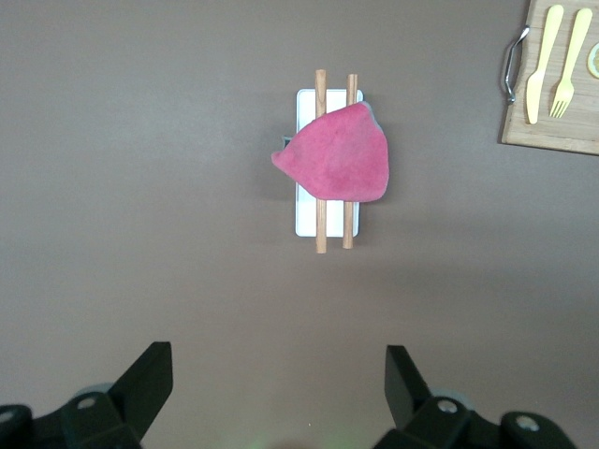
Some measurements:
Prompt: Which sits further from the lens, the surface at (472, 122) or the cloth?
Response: It would be the surface at (472, 122).

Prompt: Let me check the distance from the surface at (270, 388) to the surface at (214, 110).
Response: 19.8 inches or so.

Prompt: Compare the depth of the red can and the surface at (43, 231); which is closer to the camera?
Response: I can't find the red can in this picture.

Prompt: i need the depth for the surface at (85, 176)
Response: The depth is 24.2 inches.

